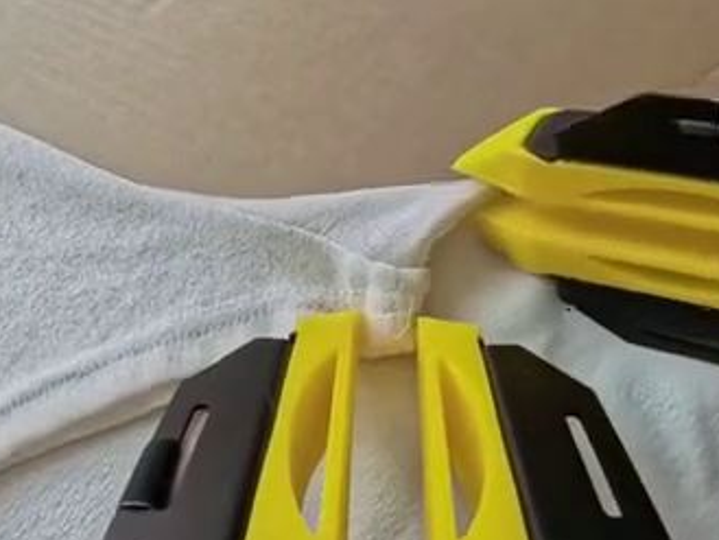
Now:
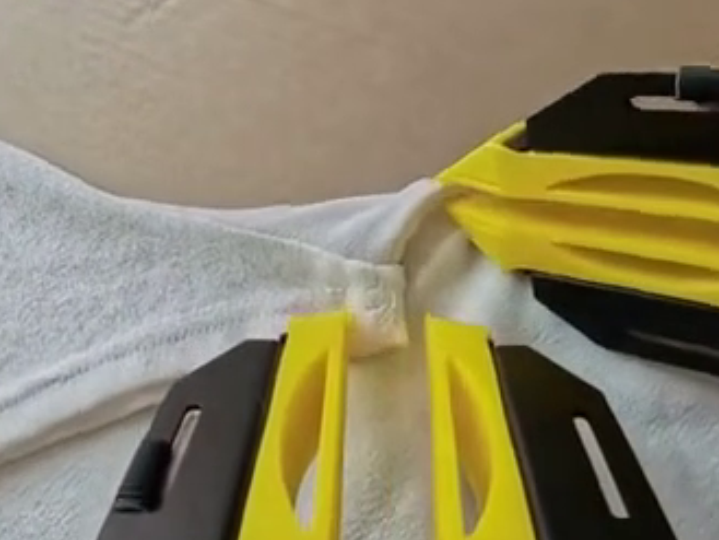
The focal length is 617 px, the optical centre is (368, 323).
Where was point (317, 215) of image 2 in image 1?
[344, 208]
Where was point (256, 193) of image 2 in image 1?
[280, 184]
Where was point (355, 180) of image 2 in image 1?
[379, 172]
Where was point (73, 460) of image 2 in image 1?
[93, 457]
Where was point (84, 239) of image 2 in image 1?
[101, 229]
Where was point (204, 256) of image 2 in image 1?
[229, 248]
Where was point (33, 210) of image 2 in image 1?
[46, 199]
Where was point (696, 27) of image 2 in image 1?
[708, 28]
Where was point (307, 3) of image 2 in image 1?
out of view
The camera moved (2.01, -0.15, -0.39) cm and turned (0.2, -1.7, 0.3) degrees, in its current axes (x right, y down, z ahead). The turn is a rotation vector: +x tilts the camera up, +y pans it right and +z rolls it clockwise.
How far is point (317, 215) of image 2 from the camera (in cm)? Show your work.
Same point in image 1: (344, 208)
Lens distortion: small
With the camera's turn undone = (344, 208) rotated by (-0.2, 1.7, -0.3) degrees = (362, 210)
Disparity in x = 362 - 317 = 45 px
Pixels from centre = 362 - 368 = -6 px
Depth = (focal length * move right - pixels from centre * move ahead) / disparity = (617 * 2.01 - (-6) * (-0.39)) / 45 = (1240.17 - 2.34) / 45 = 1237.83 / 45 = 27.5 cm
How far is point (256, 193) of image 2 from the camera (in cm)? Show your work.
Same point in image 1: (280, 184)
Lens distortion: small
With the camera's turn undone = (280, 184) rotated by (-0.2, 1.7, -0.3) degrees = (298, 187)
Disparity in x = 298 - 256 = 42 px
Pixels from centre = 298 - 368 = -70 px
Depth = (focal length * move right - pixels from centre * move ahead) / disparity = (617 * 2.01 - (-70) * (-0.39)) / 42 = (1240.17 - 27.3) / 42 = 1212.87 / 42 = 28.9 cm
